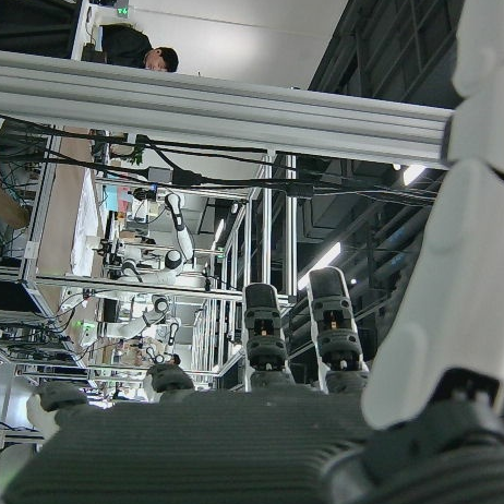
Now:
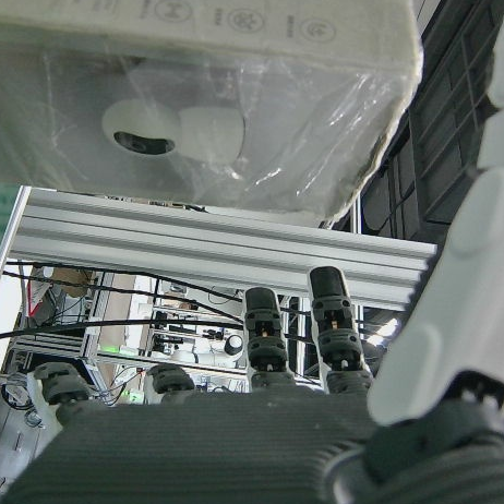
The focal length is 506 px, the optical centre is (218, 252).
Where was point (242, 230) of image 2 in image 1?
[69, 71]
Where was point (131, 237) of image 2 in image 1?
out of view
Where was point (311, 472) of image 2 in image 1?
on the gripper
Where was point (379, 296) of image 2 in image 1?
[196, 128]
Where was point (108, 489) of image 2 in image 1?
on the gripper
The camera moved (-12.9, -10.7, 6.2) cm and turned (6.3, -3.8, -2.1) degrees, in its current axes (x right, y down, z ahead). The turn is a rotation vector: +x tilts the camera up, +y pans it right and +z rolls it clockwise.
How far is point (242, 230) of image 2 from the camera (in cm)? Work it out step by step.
In image 1: (69, 71)
Lens distortion: small
With the camera's turn undone = (69, 71) rotated by (-6.3, 3.8, 2.1) degrees = (114, 130)
Disparity in x = 114 − 242 = -128 px
Pixels from centre = 114 − 218 = -104 px
Depth = (focal length × move right − pixels from centre × move ahead) / disparity = (506 × (-12.9) − (-104) × 6.2) / (-128) = (-6527.4 − (-644.8)) / (-128) = -5882.6 / (-128) = 46.0 cm
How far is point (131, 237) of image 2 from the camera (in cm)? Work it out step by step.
In image 1: out of view, so can't triangulate
Depth by eye ≈ 44.7 cm
